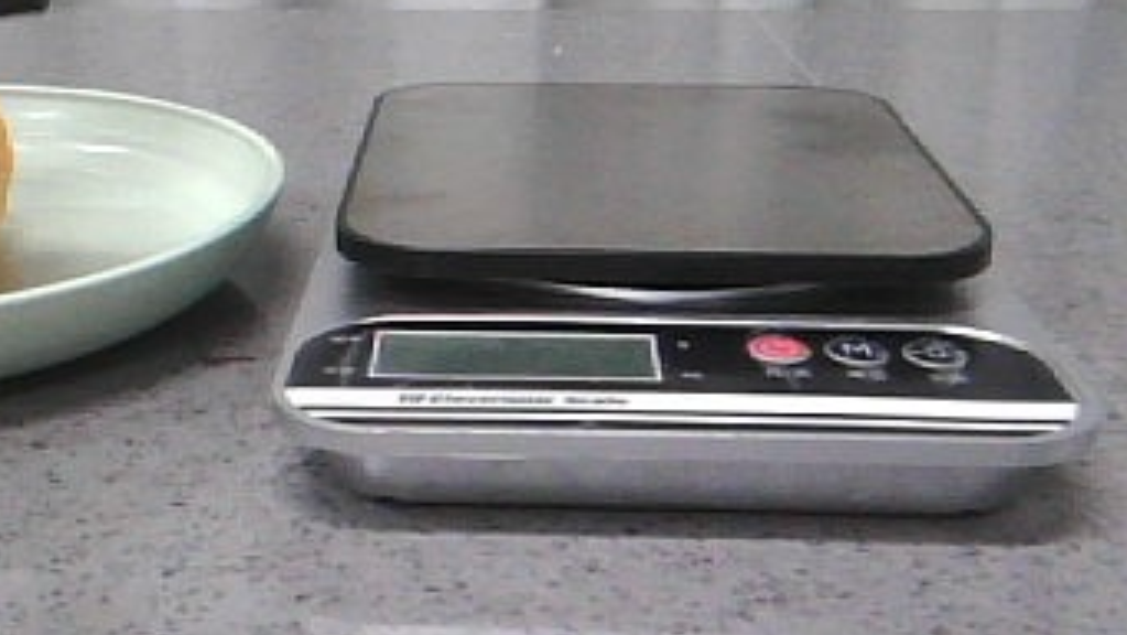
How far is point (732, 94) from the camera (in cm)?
77.3
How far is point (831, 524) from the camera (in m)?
0.289
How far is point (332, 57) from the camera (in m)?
0.847
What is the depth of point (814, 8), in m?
0.806
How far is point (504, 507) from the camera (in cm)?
29.3
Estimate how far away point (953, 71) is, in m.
0.832
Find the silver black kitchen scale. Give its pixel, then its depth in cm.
(616, 279), 32.3 cm
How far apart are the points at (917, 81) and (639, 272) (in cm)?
58.0
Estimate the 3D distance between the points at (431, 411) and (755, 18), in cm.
52.8
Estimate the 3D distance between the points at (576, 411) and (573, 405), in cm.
0.1
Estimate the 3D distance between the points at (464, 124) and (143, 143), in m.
0.336
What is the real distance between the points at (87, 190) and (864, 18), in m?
0.490
